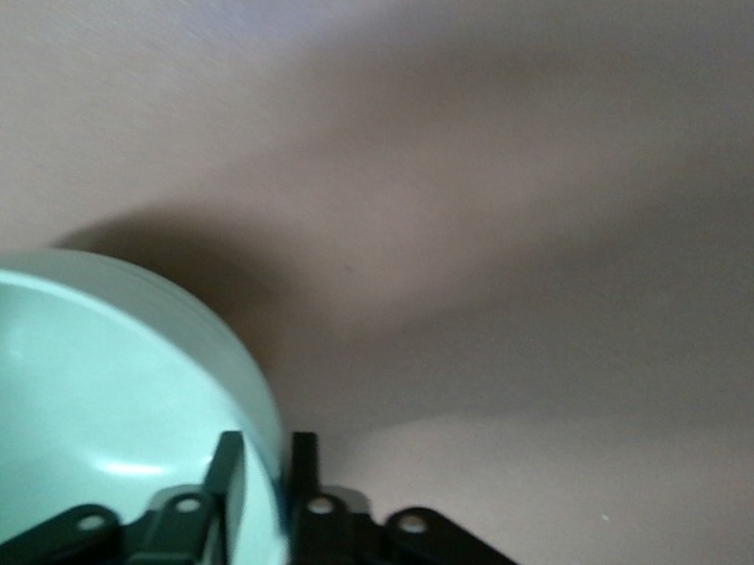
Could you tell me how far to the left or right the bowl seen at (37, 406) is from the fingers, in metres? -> Left 0.09 metres
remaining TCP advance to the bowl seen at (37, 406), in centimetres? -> 3 centimetres
